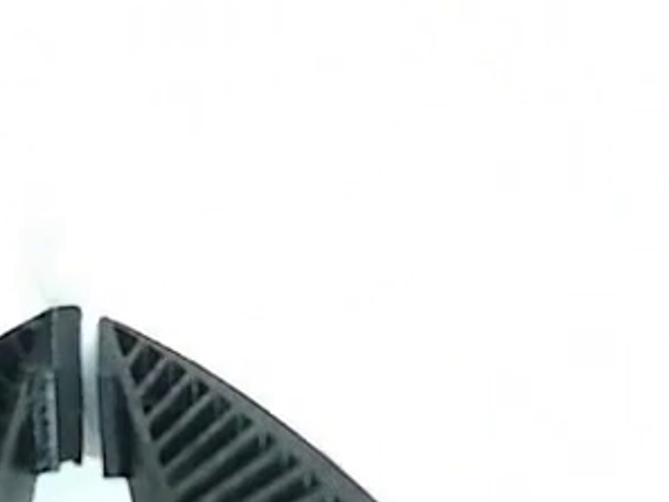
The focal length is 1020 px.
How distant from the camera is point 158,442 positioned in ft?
0.335

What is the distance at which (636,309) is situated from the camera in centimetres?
17.6

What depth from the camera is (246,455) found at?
100 mm

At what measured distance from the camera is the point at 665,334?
17.9cm

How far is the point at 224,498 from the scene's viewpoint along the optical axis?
94 mm

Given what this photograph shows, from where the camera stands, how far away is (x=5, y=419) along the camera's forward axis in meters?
0.103

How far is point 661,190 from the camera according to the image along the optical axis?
6.71 inches

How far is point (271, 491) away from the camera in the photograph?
3.75 inches

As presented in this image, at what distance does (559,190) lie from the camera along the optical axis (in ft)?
0.547
